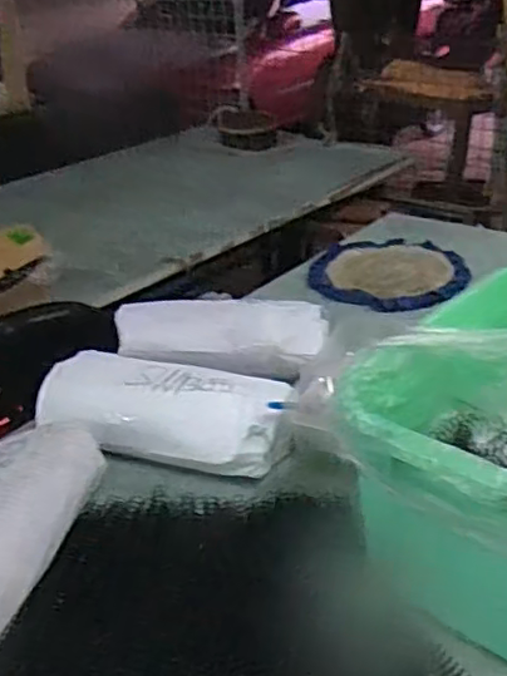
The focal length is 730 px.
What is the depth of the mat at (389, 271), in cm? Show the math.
Opposite edges: (306, 275), (471, 275)
True span ≈ 26.8 cm
Span in pixels = 471 - 306 = 165 px
Distance = focal length · true span / span in pixels = 730 · 26.8 / 165 = 118.6 cm
